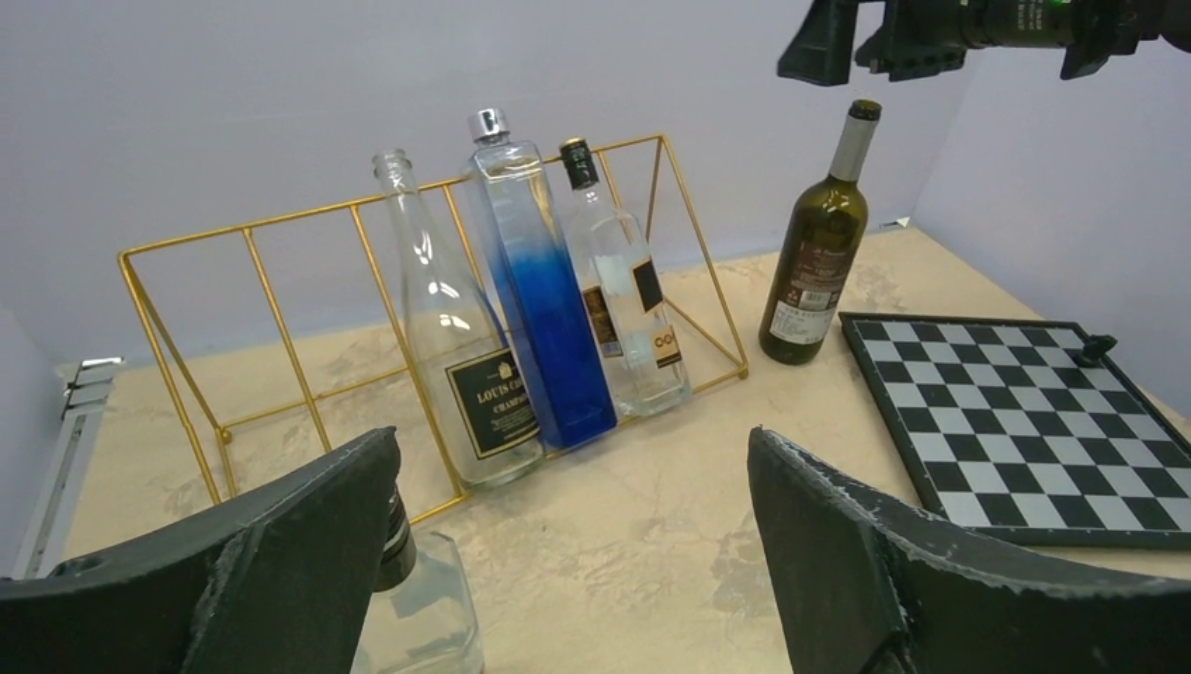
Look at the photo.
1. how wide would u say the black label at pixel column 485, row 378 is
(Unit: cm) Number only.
5.7
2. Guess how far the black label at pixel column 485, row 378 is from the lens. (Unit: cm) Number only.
49.7
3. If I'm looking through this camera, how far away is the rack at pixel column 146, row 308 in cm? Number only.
47.2
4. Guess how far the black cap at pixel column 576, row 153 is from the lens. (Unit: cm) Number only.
58.9
